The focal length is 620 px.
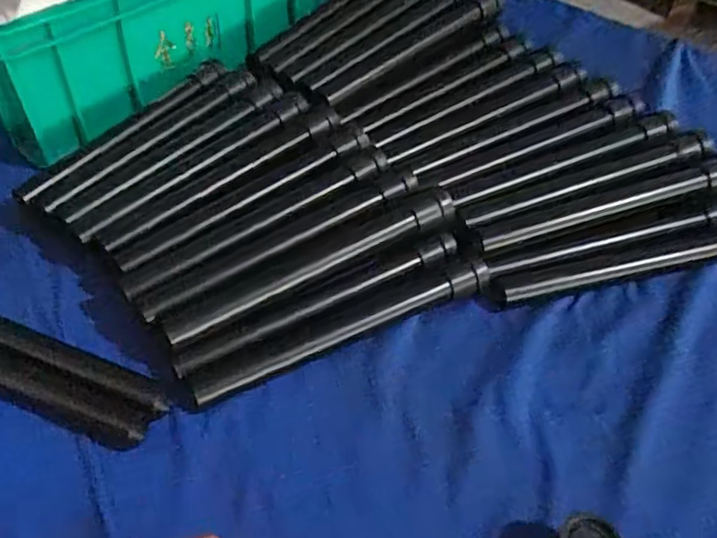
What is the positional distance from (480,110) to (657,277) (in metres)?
0.225

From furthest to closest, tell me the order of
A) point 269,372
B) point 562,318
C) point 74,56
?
point 74,56 → point 562,318 → point 269,372

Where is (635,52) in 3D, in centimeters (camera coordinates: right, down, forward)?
(35.4, -27.7, 83.0)

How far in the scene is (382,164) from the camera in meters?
0.551

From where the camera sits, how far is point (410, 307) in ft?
1.585

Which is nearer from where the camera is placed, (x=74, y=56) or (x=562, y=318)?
(x=562, y=318)

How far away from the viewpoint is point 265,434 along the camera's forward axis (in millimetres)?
419

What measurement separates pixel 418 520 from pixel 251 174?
313 mm

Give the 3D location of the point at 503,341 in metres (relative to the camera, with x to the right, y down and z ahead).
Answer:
(0.111, 0.056, 0.481)

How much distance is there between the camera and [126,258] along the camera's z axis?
47.2 centimetres

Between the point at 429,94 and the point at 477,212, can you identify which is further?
the point at 429,94

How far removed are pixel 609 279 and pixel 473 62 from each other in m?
0.283

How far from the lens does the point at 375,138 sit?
0.584 m

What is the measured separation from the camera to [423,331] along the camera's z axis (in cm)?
48.4

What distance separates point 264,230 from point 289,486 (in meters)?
0.199

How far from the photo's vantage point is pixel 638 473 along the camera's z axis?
15.86 inches

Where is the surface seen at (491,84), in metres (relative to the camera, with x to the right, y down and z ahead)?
(0.134, -0.186, 0.646)

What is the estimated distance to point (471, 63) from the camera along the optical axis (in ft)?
2.193

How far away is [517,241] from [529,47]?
0.901 feet

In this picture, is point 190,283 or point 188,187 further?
point 188,187

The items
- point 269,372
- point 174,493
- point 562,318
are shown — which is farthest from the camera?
point 562,318

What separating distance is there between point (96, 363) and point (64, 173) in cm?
19.5

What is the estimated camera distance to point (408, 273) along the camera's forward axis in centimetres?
50.3
